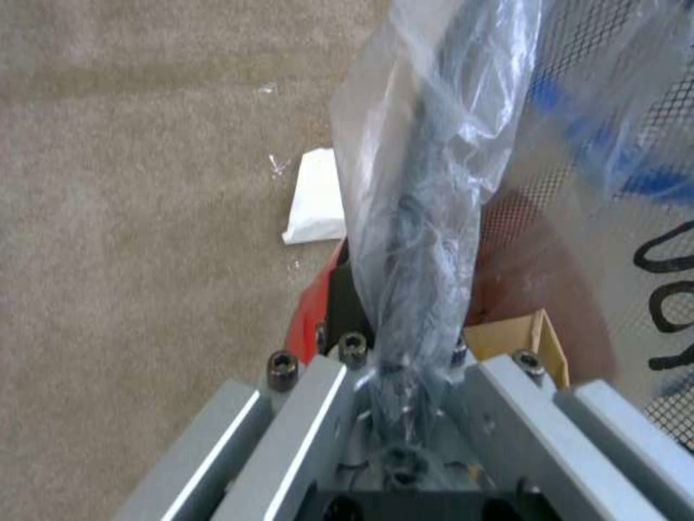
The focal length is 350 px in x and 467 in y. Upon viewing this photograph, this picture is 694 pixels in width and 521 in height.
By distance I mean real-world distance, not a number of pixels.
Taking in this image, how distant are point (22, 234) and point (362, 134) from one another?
0.561 meters

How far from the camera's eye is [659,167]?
163 mm

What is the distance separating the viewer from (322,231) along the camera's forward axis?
0.543 m

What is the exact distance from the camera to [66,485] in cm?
40.7

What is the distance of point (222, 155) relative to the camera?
0.562 m

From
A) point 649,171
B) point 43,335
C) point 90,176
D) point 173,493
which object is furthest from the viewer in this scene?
point 90,176

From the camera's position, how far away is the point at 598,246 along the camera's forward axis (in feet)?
0.629

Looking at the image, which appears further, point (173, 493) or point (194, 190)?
point (194, 190)

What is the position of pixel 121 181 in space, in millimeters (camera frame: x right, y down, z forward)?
(-325, -86, 515)

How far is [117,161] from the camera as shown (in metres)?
0.523

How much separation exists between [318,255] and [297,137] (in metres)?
0.165

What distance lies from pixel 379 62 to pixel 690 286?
0.585 feet

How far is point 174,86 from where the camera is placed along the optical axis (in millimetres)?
577

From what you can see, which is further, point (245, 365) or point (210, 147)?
point (210, 147)

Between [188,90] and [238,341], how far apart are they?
0.326 metres

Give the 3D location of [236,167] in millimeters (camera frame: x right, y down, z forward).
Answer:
(-170, -110, 562)

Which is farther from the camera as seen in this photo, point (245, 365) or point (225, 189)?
point (225, 189)

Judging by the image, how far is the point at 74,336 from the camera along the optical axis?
45.0cm

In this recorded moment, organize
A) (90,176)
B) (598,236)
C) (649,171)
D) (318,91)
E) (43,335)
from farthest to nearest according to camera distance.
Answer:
(318,91)
(90,176)
(43,335)
(598,236)
(649,171)

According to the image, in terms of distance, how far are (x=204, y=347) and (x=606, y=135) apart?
0.461 meters

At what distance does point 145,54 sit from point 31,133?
185 millimetres

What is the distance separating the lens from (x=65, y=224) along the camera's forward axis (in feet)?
1.585

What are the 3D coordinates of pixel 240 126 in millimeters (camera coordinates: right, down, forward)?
(-171, -166, 584)
